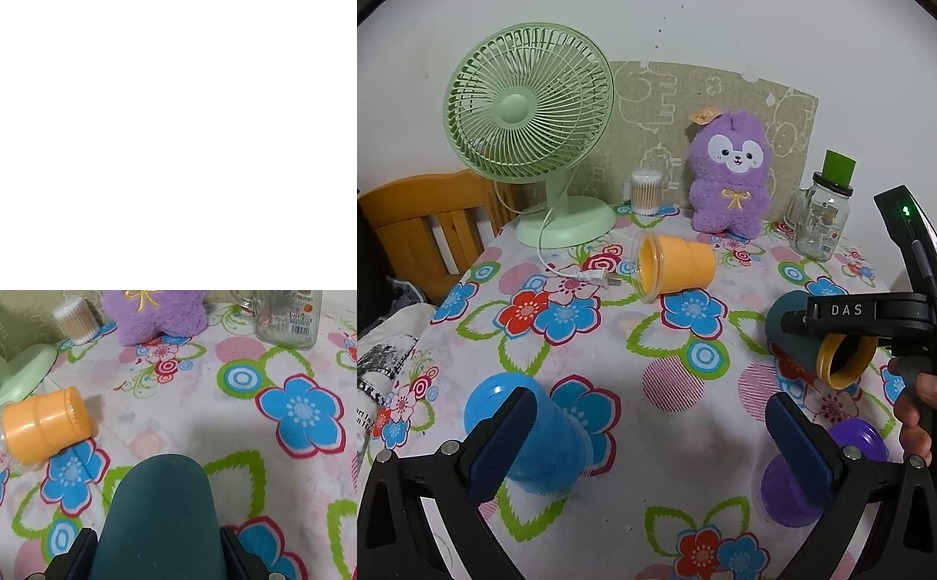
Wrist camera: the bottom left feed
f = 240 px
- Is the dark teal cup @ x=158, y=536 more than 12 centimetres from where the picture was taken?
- No
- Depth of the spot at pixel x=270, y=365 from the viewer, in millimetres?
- About 228 millimetres
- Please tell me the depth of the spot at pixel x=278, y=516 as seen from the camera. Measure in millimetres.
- About 144 millimetres
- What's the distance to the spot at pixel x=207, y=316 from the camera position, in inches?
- About 12.2 inches
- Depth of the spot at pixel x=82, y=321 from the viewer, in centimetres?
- About 32.7 centimetres
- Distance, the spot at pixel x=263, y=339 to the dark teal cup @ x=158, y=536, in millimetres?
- About 255 millimetres
